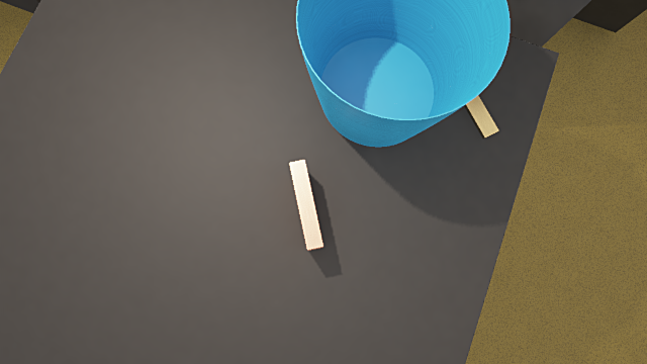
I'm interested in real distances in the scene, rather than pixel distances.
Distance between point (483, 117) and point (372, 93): 19.4 cm
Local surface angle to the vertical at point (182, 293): 90°
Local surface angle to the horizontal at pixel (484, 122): 1°
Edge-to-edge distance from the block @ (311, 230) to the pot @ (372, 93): 7.4 cm
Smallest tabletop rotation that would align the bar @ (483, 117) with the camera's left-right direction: 64°
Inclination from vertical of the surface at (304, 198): 90°
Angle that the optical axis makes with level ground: 80°
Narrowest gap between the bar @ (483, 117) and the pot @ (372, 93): 4.4 cm
